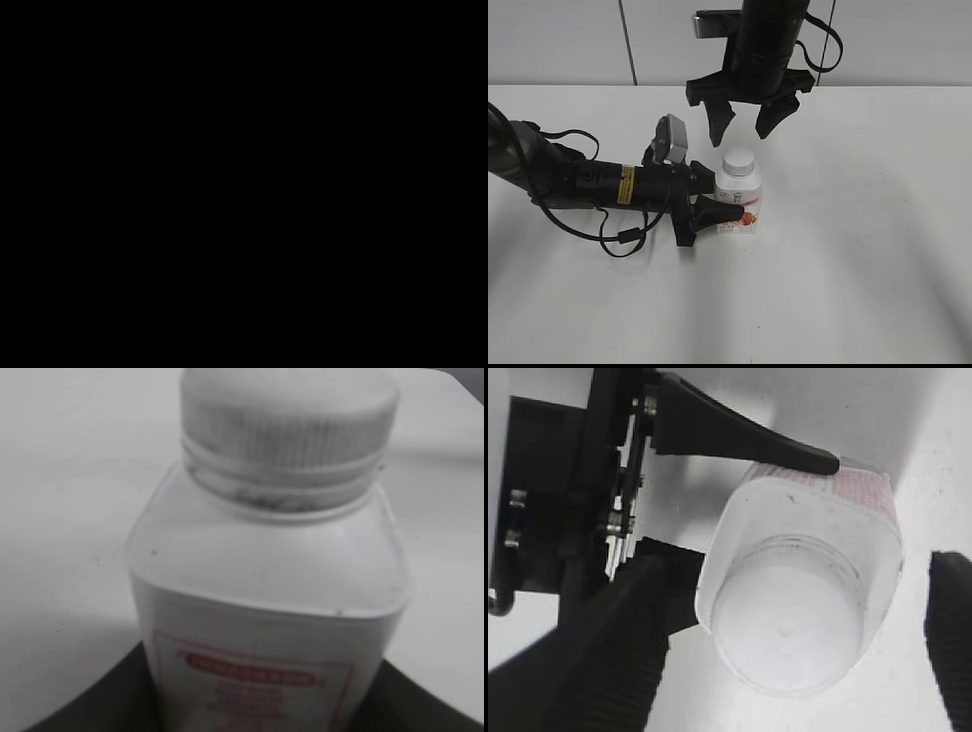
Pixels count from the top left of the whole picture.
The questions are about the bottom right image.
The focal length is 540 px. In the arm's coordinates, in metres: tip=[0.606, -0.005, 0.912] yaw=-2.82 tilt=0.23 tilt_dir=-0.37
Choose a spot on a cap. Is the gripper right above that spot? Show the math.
Cap: pixel (791, 616)
Going straight down, the gripper lands at: (806, 569)
Gap right in the image ≈ -0.003 m
Gap up in the image ≈ -0.010 m
Image right, in the arm's axes = (cos(yaw), sin(yaw)) = (cos(-2.82), sin(-2.82)) = (-0.949, -0.316)
Image up, in the arm's axes = (-sin(yaw), cos(yaw)) = (0.316, -0.949)
Move = gap right × image right + gap up × image up = -0.003 × (-0.949, -0.316) + (-0.010) × (0.316, -0.949) = (0.000, 0.010) m
Target = tip + move = (0.606, -0.005) + (0.000, 0.010) = (0.606, 0.005) m
Distance to move = √(0.000² + 0.010²) = 0.010 m
Lined up (within 0.02 m)? 0.010 < 0.02, so yes
